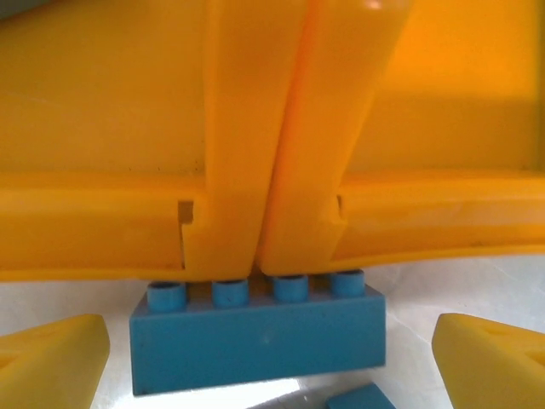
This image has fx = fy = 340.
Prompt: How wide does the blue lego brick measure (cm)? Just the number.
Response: 2.6

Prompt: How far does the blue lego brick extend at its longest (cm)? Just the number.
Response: 6.4

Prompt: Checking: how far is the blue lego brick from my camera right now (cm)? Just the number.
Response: 8.1

